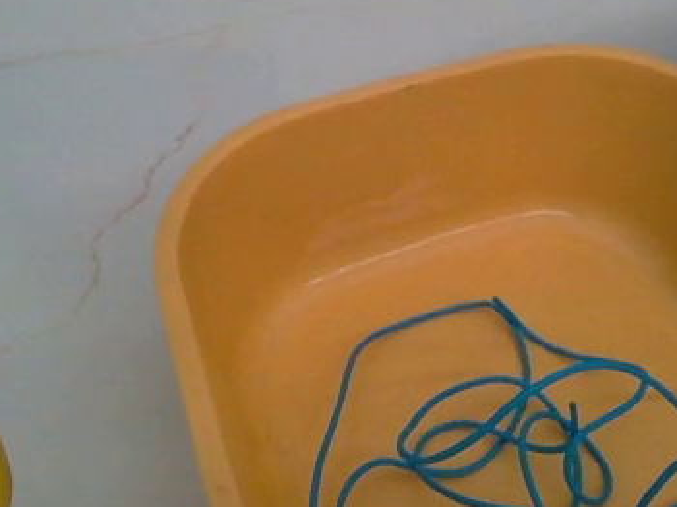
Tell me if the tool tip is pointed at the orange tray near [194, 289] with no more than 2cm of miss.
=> no
